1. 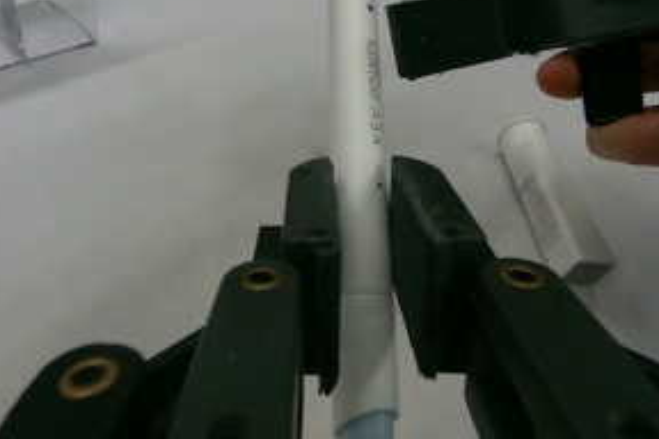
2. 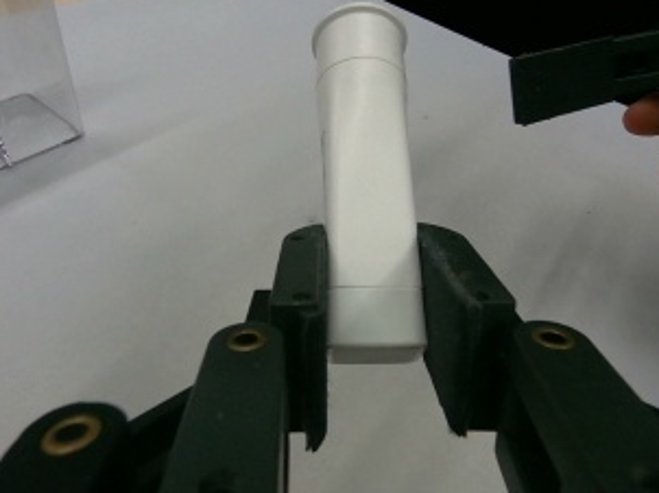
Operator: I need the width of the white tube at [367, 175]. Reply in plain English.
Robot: Around 1.8 cm, I'd say.
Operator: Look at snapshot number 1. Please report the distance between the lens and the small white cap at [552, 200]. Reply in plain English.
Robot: The depth is 22.8 cm.
